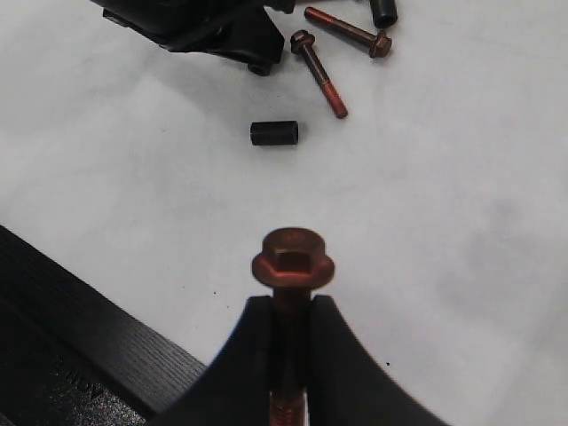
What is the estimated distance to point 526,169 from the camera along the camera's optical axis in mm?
296

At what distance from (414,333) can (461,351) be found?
1.19 inches

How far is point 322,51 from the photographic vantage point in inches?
13.47

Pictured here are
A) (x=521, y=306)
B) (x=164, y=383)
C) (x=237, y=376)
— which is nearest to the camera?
(x=237, y=376)

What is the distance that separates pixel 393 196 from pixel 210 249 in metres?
0.142

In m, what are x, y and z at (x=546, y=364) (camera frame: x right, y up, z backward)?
(0.162, -0.107, -0.273)

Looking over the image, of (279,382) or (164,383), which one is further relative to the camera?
(164,383)

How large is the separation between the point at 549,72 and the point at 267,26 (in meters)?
0.200

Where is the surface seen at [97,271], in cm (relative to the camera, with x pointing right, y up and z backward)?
(-15.2, -6.2, -34.6)

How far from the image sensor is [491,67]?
31.3 cm

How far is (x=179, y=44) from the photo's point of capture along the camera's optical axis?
0.258 m

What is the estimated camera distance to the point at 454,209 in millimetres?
300

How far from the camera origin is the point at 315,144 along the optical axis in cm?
32.9

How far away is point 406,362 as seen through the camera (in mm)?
290

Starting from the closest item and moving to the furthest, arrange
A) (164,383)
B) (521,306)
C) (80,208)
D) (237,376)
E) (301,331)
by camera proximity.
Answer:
(237,376) → (301,331) → (521,306) → (164,383) → (80,208)

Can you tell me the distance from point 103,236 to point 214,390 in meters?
0.310

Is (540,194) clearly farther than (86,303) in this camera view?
No

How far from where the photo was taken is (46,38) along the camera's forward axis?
1.309 feet

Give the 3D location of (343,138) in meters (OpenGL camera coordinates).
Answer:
(0.042, 0.042, -0.326)

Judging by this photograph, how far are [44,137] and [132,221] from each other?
0.383ft

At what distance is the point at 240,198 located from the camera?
0.334 metres

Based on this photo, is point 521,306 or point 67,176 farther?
point 67,176

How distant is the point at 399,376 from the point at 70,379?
0.243 metres
